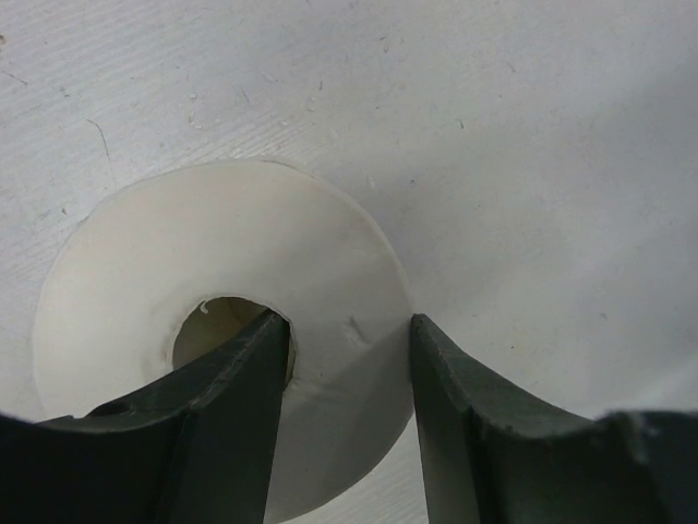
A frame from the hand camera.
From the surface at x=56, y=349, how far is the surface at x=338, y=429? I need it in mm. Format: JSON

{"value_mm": 83}

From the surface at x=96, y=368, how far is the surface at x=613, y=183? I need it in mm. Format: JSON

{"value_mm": 252}

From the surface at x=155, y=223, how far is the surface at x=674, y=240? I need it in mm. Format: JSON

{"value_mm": 265}

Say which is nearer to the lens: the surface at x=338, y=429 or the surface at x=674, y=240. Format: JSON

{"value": "surface at x=338, y=429"}

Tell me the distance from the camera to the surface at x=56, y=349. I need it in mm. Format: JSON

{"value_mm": 132}

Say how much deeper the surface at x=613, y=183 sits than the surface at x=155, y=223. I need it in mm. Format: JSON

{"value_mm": 119}

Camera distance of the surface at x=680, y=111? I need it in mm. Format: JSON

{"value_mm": 247}

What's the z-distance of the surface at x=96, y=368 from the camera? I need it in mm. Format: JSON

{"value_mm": 133}

